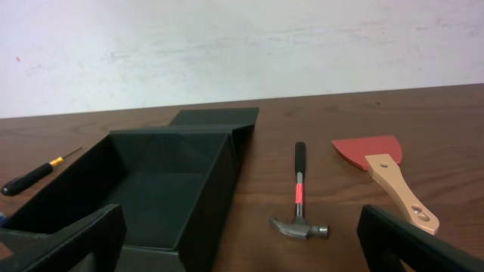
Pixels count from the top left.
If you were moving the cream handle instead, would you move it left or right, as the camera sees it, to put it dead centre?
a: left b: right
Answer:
a
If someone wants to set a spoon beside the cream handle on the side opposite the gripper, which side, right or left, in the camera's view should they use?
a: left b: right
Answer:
b
